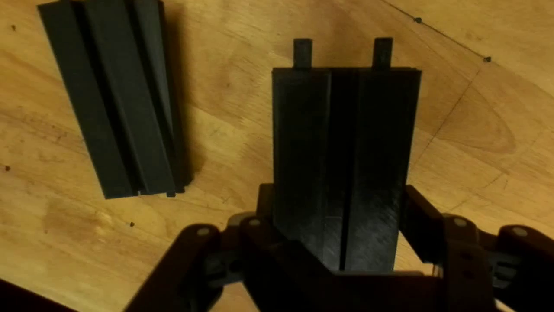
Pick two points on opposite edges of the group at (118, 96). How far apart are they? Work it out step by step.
Real size ≈ 7.5 cm
Edges: (71, 104), (170, 89)
Apparent size = √((170 - 71)² + (104 - 89)²) = 100 px
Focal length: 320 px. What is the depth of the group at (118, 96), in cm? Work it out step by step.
Depth = focal length · real size / apparent size = 320 · 7.5 / 100 = 24.0 cm
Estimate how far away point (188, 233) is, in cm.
11.1
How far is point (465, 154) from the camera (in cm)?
29.6
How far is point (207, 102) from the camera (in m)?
0.298
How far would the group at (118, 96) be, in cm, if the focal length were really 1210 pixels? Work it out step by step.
Depth = focal length · real size / apparent size = 1210 · 7.5 / 100 = 90.8 cm
